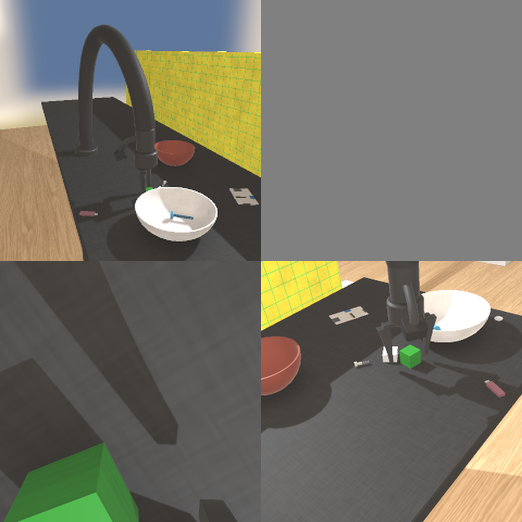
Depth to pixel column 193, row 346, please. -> About 110 millimetres from the camera.
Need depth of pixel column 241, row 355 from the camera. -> Maybe 111 millimetres.
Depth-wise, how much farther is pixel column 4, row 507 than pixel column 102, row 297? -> It's 23 millimetres farther away.
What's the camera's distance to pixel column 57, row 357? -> Close to 111 millimetres.
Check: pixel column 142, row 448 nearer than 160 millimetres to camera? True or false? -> true
